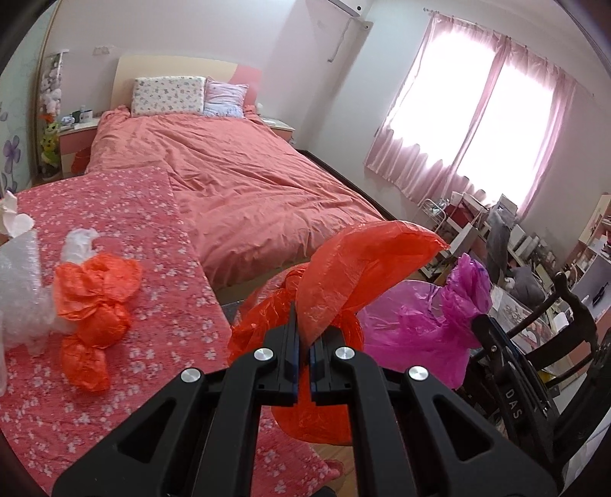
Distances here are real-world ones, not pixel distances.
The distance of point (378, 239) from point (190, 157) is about 123.6 centimeters.
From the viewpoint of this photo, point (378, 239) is 12.1 centimeters away.
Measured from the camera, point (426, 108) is 193.0 centimeters away.
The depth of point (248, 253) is 71.2 centimeters.
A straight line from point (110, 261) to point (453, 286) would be 35.1 centimeters long.
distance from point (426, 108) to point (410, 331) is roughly 264.0 centimeters
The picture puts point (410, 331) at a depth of 18.7 centimeters.
